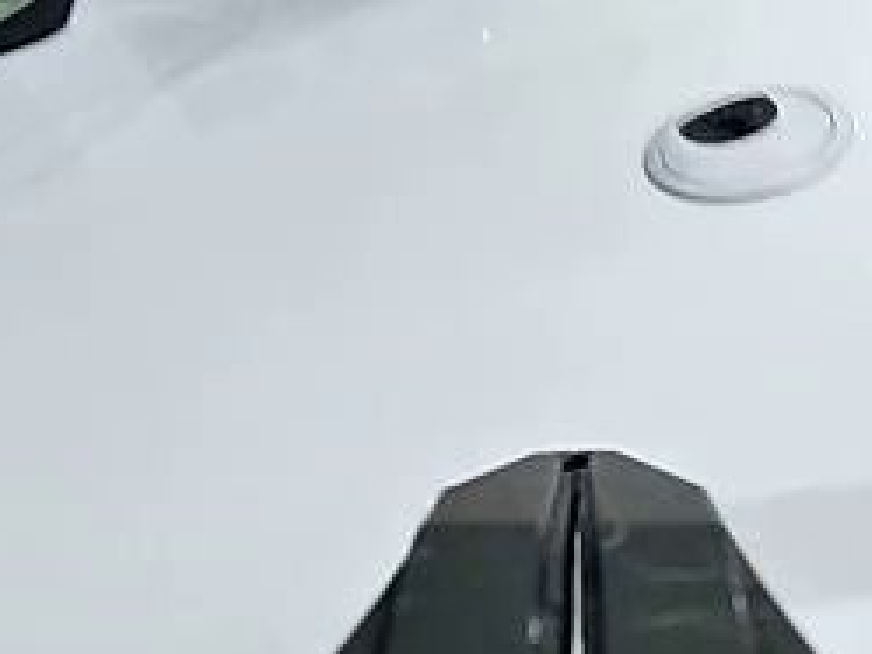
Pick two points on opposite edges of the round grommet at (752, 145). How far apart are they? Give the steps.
Actual size ≈ 5.5 cm
Endpoints: (649, 145), (845, 145)
Apparent size = 845 - 649 = 196 px
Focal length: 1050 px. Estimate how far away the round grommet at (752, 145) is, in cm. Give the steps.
Depth = focal length * actual size / apparent size = 1050 * 5.5 / 196 = 29.5 cm
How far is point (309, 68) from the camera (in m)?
0.419
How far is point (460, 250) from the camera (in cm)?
29.2
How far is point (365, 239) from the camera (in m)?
0.310
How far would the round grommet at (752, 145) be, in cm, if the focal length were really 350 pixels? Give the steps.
Depth = focal length * actual size / apparent size = 350 * 5.5 / 196 = 9.8 cm
